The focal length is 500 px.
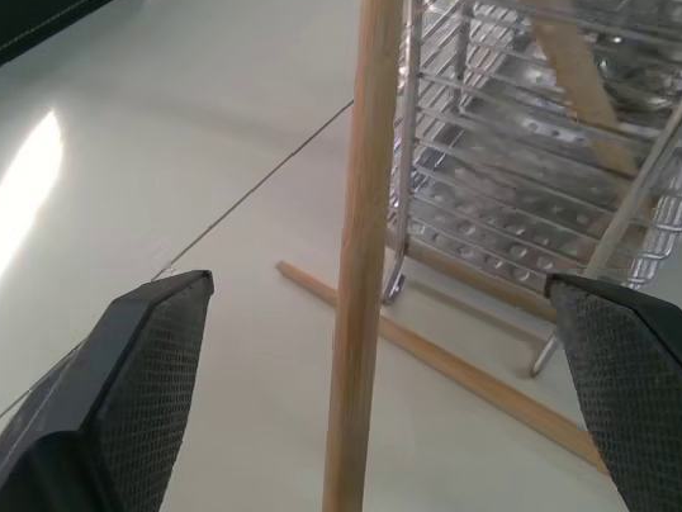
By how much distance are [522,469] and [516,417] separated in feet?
0.050

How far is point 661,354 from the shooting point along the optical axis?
2.69 inches

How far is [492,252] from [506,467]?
0.074 meters

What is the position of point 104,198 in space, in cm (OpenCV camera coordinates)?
(-11.1, -2.7, 23.2)

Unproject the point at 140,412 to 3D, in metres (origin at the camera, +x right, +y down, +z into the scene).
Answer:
(-0.027, 0.021, 0.068)

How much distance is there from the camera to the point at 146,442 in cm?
6.9

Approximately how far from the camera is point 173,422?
0.258ft

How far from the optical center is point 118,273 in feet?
0.673

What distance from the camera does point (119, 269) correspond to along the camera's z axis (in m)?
0.206

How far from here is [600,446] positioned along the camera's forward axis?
0.083 m

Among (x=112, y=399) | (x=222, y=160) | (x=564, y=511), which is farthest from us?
(x=222, y=160)

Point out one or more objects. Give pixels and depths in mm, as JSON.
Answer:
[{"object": "leaning chopstick", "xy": [359, 262], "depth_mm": 84}]

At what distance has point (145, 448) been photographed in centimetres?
6.9

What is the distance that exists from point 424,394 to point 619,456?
3.50 inches

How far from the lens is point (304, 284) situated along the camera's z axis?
0.192m

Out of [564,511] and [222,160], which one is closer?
[564,511]

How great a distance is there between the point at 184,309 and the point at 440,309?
113 millimetres

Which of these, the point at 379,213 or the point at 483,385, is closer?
the point at 379,213
